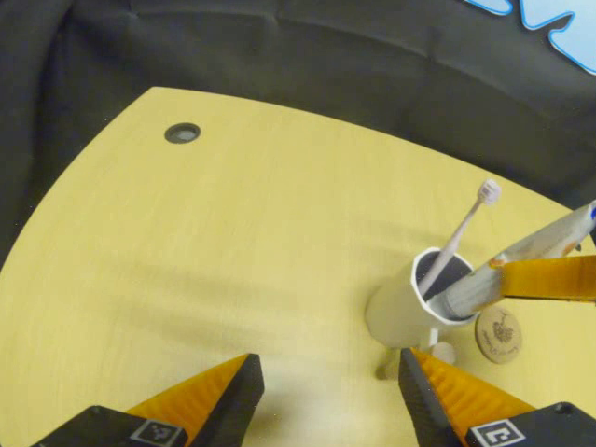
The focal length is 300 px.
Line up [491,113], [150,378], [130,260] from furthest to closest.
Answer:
[491,113] > [130,260] > [150,378]

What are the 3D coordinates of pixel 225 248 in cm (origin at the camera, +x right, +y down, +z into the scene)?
(-8.3, 3.2, 32.8)

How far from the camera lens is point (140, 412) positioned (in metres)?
0.080

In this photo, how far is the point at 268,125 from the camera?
0.521 meters

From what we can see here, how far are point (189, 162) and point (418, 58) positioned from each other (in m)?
0.510

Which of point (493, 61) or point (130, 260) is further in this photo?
point (493, 61)

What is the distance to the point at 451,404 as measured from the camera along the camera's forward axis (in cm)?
8.3

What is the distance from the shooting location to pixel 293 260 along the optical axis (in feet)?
1.097

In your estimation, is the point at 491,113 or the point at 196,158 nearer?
the point at 196,158

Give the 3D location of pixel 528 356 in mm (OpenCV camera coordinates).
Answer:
(322, 216, 283)

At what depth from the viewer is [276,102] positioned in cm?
62.7

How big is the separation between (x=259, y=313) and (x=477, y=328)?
0.275 m

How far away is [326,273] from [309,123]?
364mm

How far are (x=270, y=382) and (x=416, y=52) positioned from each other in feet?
2.237

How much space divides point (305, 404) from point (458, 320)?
0.538 ft

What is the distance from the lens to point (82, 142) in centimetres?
62.6

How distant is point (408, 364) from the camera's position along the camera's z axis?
12.4 centimetres

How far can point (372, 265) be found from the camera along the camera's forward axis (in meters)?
0.352

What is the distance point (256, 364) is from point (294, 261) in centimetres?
19.5

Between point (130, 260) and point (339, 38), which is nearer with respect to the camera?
point (130, 260)

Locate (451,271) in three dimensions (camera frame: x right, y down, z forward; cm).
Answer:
(15.4, 5.4, 26.6)

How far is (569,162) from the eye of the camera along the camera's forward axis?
0.568 meters

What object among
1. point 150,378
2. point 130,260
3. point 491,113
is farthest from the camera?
point 491,113
